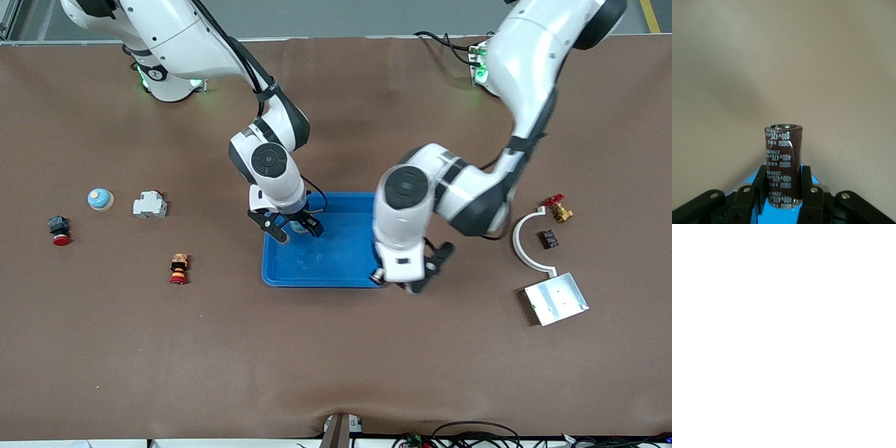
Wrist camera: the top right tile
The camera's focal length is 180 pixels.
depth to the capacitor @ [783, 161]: 12.9 centimetres
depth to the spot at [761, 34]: 30.8 centimetres
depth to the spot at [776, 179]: 13.0 centimetres
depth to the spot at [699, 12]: 30.9 centimetres
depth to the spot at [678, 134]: 31.5 centimetres
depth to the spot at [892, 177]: 31.4 centimetres
